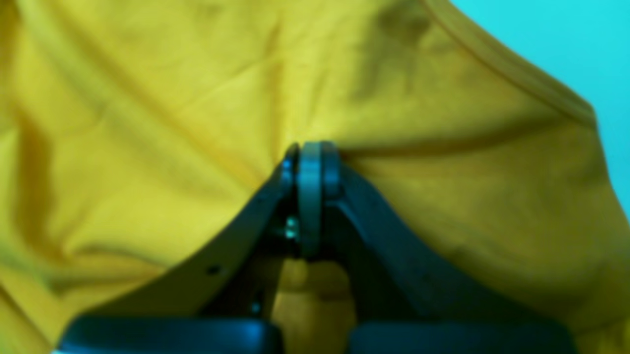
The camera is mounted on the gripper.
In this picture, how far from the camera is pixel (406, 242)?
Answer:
6.6 cm
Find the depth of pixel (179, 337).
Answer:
3.7 cm
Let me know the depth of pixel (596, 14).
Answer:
11.6 cm
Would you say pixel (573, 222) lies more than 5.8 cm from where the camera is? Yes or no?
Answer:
yes
